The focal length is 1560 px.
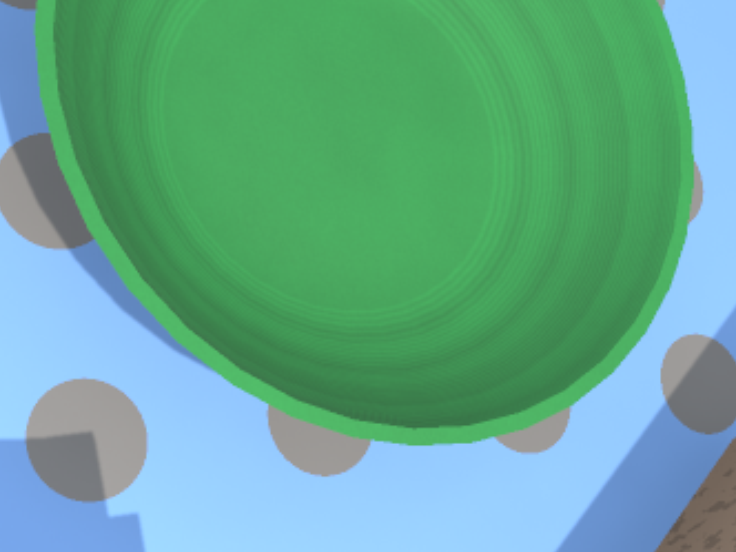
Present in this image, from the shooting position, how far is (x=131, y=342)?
10.84 inches

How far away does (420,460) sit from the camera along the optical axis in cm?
29.5

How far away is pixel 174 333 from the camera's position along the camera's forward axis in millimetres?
247

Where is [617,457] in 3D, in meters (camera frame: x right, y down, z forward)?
(0.051, 0.037, 0.315)

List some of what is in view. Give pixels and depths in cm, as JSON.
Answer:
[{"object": "bowl", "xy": [369, 120], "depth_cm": 30.5}]

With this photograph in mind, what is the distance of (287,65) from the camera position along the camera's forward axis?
0.300 m

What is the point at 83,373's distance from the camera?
0.270 metres

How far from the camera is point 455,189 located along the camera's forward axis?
12.20 inches

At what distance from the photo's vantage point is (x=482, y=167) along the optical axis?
1.030ft

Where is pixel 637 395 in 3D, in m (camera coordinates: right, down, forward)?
(0.056, 0.025, 0.321)

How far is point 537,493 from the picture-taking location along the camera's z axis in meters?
0.304
